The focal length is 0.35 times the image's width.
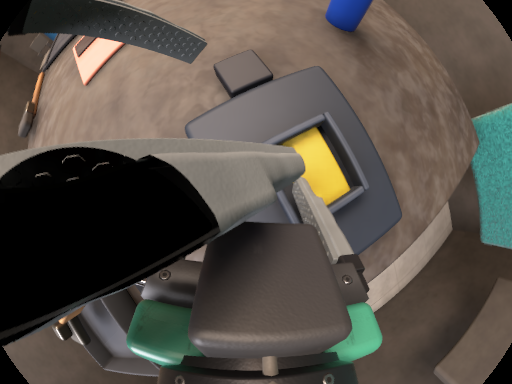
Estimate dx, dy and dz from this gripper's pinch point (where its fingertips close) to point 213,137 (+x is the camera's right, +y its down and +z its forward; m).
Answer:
(-0.043, -0.049, 0.015)

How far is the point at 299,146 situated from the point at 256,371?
0.18 meters

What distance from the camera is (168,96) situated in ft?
0.71

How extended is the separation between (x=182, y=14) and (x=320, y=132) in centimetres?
38.8

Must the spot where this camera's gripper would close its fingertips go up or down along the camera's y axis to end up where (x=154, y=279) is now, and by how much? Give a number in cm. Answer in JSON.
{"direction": "down", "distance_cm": 4.0}

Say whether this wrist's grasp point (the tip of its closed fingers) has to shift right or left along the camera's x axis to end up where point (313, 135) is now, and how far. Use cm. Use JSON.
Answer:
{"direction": "right", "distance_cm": 6.2}

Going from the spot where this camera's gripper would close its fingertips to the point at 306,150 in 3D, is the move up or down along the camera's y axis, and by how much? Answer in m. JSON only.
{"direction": "up", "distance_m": 0.032}

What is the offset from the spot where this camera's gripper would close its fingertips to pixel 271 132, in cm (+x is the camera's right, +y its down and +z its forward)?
(1.9, -5.3, 1.5)

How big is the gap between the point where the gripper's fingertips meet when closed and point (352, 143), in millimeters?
125

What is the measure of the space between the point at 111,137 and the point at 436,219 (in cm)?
199.2

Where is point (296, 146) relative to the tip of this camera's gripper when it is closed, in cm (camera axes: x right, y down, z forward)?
(4.3, -3.5, 0.4)

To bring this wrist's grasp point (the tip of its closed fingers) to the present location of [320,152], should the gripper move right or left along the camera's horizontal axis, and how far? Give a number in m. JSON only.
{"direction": "right", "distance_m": 0.069}

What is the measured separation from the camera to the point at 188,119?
0.21 m

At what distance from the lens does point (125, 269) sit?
0.85 inches

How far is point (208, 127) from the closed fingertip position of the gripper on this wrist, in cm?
8.0

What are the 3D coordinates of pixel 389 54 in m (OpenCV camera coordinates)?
(0.277, -0.286, 0.218)

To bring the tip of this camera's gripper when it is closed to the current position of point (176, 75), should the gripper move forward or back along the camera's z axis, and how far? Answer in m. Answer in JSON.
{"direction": "forward", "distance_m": 0.049}

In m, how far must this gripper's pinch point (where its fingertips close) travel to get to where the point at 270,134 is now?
0.06

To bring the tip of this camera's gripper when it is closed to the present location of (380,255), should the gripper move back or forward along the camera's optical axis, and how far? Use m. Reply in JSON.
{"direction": "forward", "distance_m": 0.041}

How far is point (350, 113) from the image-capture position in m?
0.18
